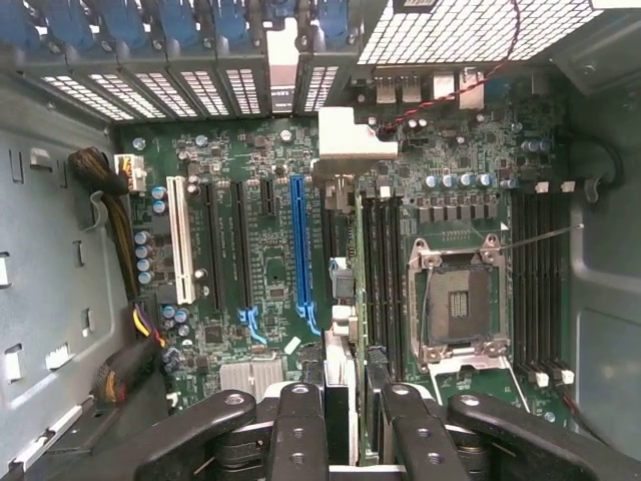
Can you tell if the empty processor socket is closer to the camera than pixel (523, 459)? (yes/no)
no
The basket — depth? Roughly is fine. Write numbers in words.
no basket visible
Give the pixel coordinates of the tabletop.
can't see any tabletop
